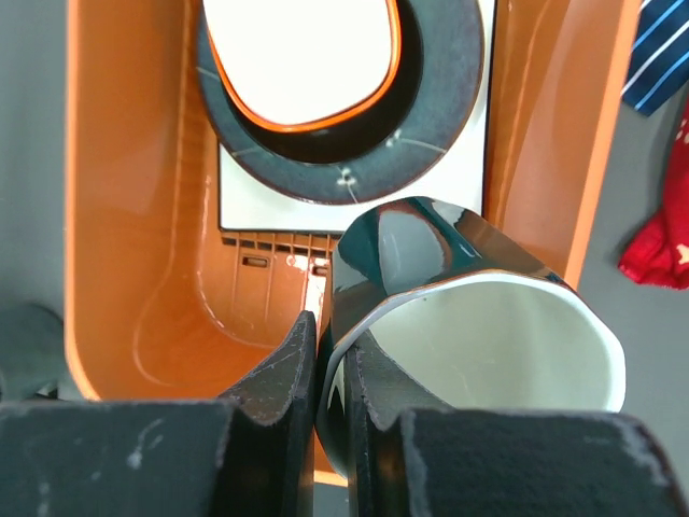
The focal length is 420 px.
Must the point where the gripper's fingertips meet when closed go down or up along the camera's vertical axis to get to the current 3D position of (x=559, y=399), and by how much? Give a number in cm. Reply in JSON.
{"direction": "down", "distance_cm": 2.5}

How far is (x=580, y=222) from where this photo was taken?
212mm

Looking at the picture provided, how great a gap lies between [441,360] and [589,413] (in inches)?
5.56

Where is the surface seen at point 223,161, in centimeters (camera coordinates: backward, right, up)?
(-33.7, -9.7, 8.1)

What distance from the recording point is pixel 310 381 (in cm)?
8.5

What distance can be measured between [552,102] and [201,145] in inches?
10.26

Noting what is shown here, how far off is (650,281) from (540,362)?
286mm

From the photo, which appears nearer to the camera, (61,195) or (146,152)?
(146,152)

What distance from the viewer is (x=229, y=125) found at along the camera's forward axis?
0.32m

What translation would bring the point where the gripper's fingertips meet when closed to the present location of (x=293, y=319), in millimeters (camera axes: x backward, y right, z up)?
(-232, -42, -31)

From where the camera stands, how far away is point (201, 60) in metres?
0.31

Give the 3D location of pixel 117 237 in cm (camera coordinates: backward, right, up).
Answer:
(-26.7, -14.4, 1.6)

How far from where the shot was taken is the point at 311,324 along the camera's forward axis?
0.13 meters

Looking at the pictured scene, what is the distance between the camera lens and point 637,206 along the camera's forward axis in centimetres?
36.6

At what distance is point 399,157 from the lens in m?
0.32

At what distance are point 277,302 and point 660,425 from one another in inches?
15.04

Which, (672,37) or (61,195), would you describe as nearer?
(672,37)

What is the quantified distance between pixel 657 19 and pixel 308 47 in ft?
0.96

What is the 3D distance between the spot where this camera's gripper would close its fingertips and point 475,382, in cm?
6.2

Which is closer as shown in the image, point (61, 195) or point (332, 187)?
point (332, 187)

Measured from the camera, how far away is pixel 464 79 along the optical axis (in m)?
0.31

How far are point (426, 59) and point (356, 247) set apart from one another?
8.75 inches

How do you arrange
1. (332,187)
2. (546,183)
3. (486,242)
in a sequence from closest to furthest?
(486,242) < (546,183) < (332,187)

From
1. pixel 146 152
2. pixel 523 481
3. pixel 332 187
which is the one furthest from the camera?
pixel 332 187

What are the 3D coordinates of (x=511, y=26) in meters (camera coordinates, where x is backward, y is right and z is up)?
(-0.313, 0.126, 0.177)

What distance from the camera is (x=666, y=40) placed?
1.105ft

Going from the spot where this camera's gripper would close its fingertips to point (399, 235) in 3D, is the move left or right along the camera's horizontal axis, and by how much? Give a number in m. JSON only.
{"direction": "right", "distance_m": 0.023}
